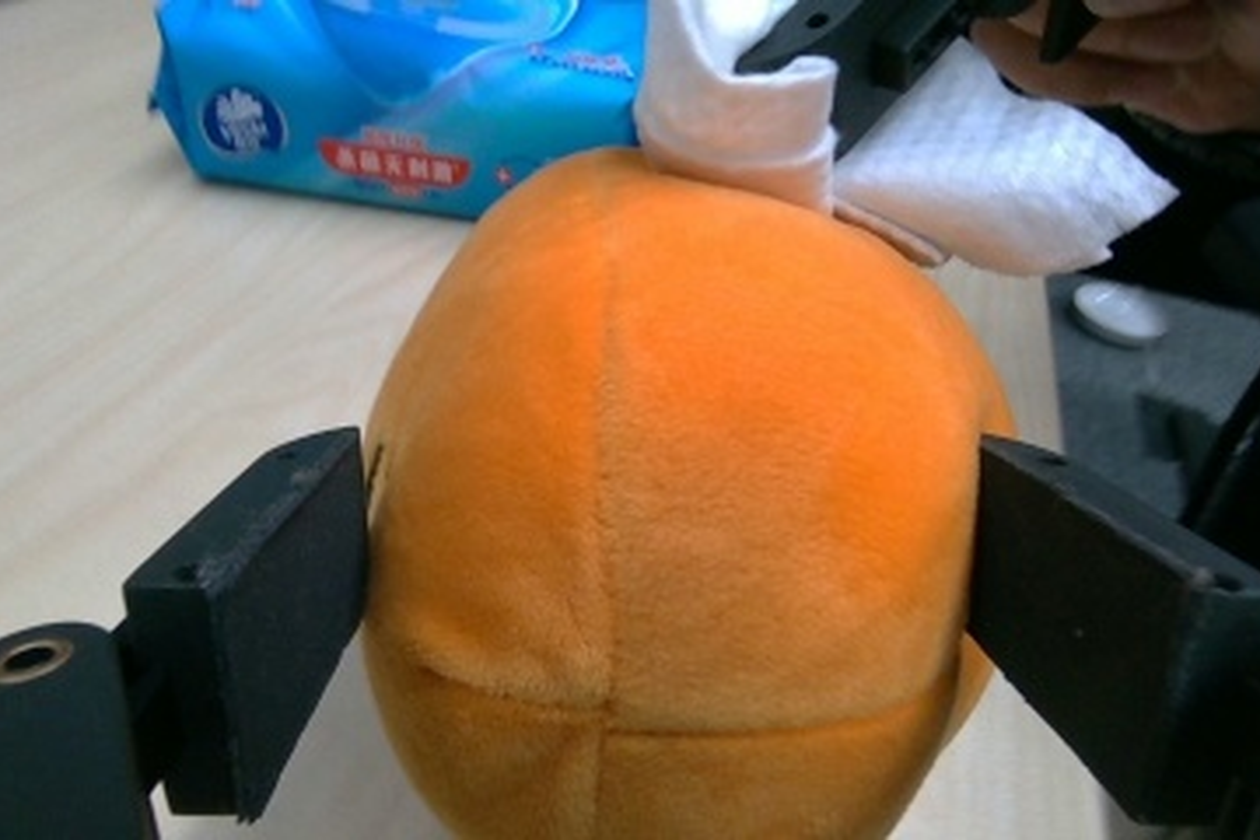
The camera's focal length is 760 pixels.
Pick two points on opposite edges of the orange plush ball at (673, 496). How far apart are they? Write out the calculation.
True size ≈ 6.9 cm
Edges: (371, 491), (973, 501)
Size in pixels = √((973 - 371)² + (501 - 491)²) = 602 px
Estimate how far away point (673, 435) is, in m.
0.074
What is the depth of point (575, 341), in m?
0.077
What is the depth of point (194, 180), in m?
0.326
